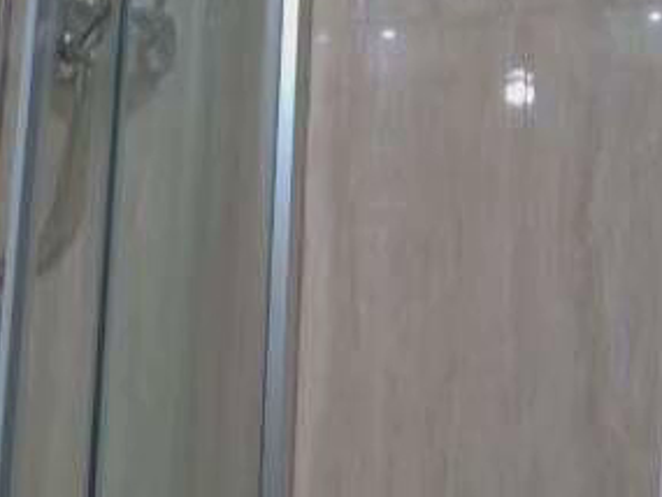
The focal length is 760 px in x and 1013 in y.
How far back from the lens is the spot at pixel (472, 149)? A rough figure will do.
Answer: 947 mm.
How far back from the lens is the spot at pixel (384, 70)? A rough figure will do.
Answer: 991 mm.
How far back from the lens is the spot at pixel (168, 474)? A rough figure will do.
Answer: 708 mm.
